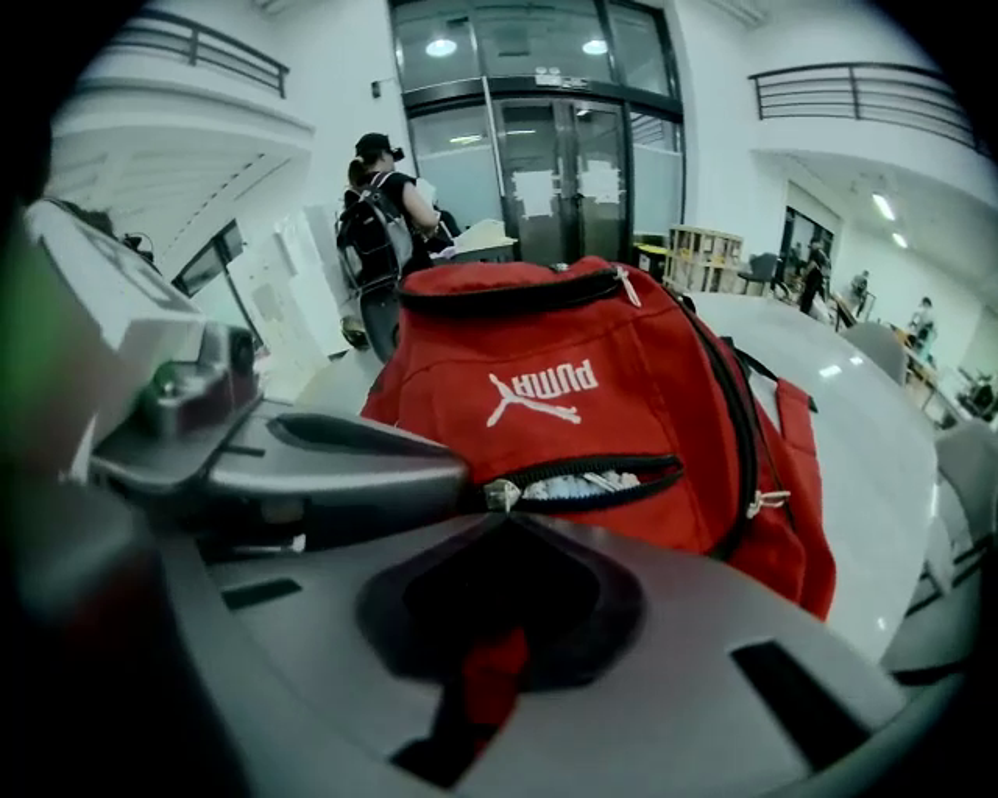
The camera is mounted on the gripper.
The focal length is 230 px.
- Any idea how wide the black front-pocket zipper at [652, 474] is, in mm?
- 26 mm or so.
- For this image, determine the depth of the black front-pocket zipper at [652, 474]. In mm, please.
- Maybe 122 mm.
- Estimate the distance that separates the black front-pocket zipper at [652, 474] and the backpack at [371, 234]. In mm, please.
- They're about 1213 mm apart.
